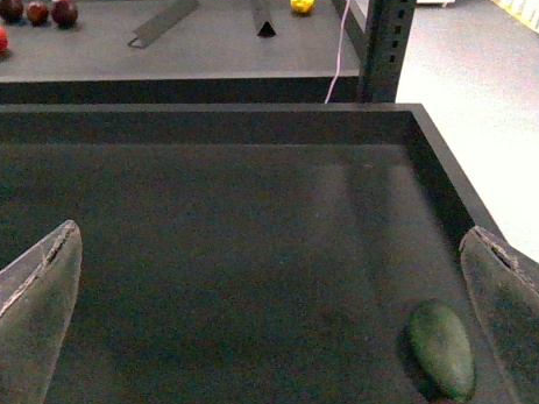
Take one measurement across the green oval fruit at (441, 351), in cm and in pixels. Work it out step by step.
Actual size ≈ 5.2 cm
Edge pixels: (419, 363), (468, 339)
Apparent size = √((468 − 419)² + (363 − 339)²) = 55 px
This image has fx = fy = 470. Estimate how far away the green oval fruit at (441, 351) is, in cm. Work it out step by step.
Distance from the camera = focal length × actual size / apparent size = 470 × 5.2 / 55 = 44.4 cm
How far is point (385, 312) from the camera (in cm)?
52.2
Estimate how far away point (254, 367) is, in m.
0.473
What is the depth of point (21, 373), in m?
0.076
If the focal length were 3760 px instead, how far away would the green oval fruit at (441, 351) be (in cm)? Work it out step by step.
Distance from the camera = focal length × actual size / apparent size = 3760 × 5.2 / 55 = 355.5 cm
